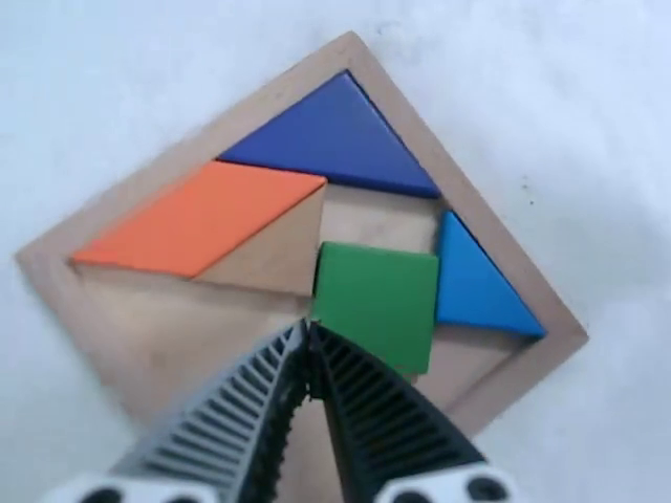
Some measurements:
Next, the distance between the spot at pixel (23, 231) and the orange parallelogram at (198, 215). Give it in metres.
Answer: Approx. 0.054 m
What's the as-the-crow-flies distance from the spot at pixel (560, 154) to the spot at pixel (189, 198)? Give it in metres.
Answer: Approx. 0.119 m
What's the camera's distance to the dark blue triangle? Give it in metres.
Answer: Approx. 0.141 m
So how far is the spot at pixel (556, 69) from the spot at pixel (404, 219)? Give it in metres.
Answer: Approx. 0.075 m
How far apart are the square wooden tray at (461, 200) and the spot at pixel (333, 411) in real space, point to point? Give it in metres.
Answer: Approx. 0.077 m
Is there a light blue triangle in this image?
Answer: Yes
